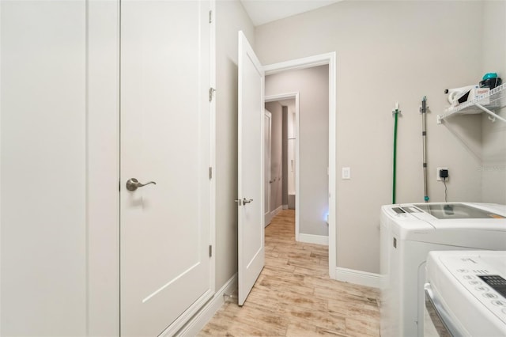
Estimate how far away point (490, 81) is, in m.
1.383
